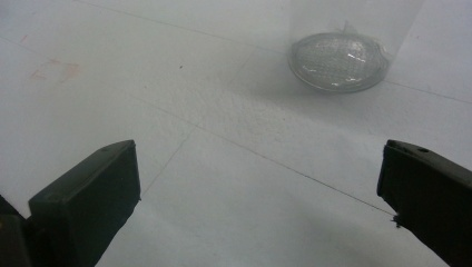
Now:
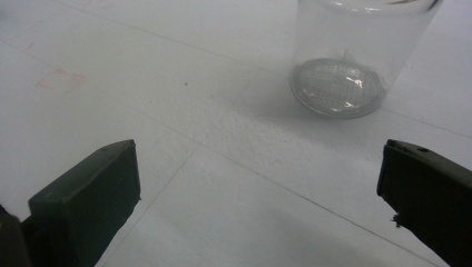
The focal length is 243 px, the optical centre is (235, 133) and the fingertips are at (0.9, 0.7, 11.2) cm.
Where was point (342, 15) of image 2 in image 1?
out of view
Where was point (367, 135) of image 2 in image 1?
[370, 108]
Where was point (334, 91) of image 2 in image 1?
[335, 66]
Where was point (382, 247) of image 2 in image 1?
[386, 221]
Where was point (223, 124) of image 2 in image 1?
[219, 104]
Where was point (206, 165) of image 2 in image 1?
[203, 146]
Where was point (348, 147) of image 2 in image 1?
[351, 122]
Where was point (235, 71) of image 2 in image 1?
[231, 51]
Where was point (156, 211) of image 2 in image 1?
[153, 195]
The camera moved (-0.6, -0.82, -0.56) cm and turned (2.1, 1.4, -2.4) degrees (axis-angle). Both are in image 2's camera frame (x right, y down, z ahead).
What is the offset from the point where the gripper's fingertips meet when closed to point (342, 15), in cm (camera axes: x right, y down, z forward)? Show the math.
Match in image 1: out of view, so can't triangulate
Depth by eye ~ 14.4 cm
Right of the camera = (x - centre x) * depth / focal length = (342 - 235) * 14.4 / 243 = 6.3 cm
Down from the camera = (y - centre y) * depth / focal length = (15 - 133) * 14.4 / 243 = -7.0 cm
From the fingertips = (right, down, depth) - fingertips = (6.3, -7.0, 14.4) - (0.9, 0.7, 11.2) = (5.4, -7.7, 3.2) cm
Would closing now pinch that exact spot? no
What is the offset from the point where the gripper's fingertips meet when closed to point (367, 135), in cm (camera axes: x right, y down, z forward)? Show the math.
Match in image 1: (370, 108)
Lens distortion: small
Without the rotation = (370, 108) rotated by (-2.1, -1.4, 2.4) degrees = (363, 123)
Disparity in y = 123 - 135 = -12 px
Pixels from centre = 123 - 133 = -10 px
Depth = (focal length * move down - pixels from centre * move ahead) / disparity = (243 * (-0.82) - (-10) * (-0.56)) / (-12) = (-199.26 - 5.6) / (-12) = -204.86 / (-12) = 17.1 cm
Right of the camera = (x - centre x) * depth / focal length = (367 - 235) * 17.1 / 243 = 9.3 cm
Down from the camera = (y - centre y) * depth / focal length = (135 - 133) * 17.1 / 243 = 0.1 cm
From the fingertips = (right, down, depth) - fingertips = (9.3, 0.1, 17.1) - (0.9, 0.7, 11.2) = (8.4, -0.6, 5.9) cm
Would closing now pinch that exact spot? no
